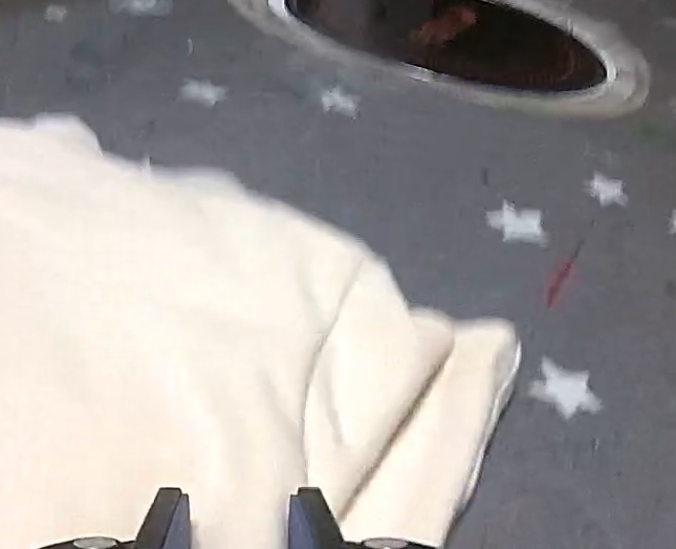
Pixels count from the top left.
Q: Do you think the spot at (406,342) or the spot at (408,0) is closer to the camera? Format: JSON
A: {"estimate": "spot at (406,342)"}
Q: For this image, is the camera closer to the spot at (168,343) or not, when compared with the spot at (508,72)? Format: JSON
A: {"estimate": true}
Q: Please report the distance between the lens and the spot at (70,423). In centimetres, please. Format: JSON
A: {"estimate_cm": 16.3}
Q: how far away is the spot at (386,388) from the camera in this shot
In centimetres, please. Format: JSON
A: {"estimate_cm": 20.4}
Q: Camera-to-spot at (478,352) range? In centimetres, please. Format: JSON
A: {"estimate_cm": 22.6}
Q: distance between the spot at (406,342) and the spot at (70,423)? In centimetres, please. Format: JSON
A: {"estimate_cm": 9.7}
